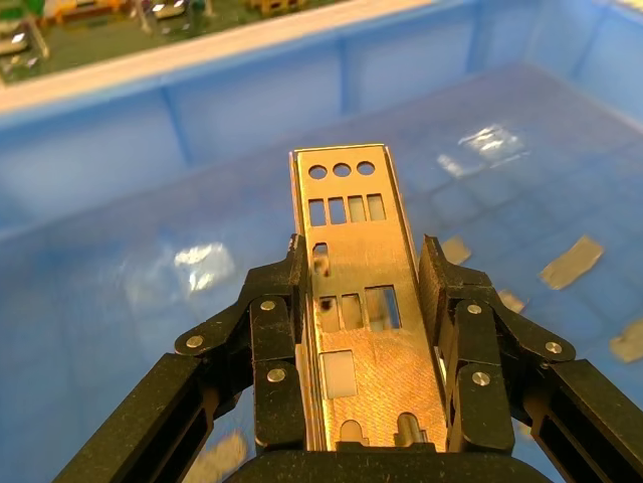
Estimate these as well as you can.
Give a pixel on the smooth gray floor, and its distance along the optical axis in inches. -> I can't answer that: there isn't a smooth gray floor in the photo.
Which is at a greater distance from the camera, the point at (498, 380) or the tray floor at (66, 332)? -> the tray floor at (66, 332)
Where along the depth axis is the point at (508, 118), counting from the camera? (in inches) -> approximately 13.1 in
